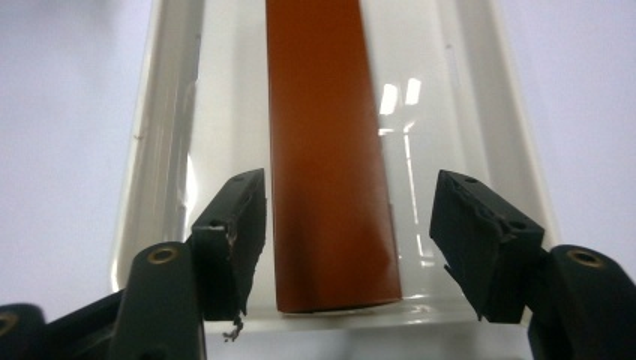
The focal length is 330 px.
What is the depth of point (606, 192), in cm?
21.4
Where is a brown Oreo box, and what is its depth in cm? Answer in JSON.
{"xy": [335, 243], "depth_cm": 12.9}
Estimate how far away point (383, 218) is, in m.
0.13
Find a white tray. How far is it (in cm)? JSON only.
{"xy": [453, 129], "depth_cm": 21.3}
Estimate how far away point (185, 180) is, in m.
0.19
